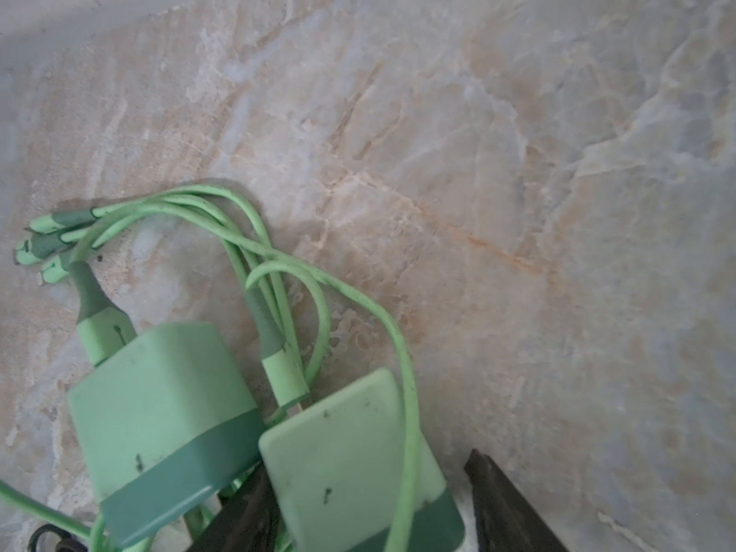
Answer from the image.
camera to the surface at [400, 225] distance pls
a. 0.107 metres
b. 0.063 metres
a. 0.107 metres
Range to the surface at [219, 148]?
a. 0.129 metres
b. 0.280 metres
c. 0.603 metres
a. 0.129 metres
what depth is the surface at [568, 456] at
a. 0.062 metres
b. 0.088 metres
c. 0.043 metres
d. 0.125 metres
b. 0.088 metres
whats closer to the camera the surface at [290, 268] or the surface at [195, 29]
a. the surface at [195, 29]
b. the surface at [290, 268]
b. the surface at [290, 268]
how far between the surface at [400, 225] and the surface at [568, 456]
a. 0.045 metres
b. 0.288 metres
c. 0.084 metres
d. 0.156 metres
c. 0.084 metres
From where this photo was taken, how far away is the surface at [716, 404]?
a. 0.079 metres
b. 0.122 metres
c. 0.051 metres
a. 0.079 metres
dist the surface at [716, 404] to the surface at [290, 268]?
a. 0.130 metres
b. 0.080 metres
a. 0.130 metres
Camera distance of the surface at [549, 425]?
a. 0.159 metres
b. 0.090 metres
b. 0.090 metres
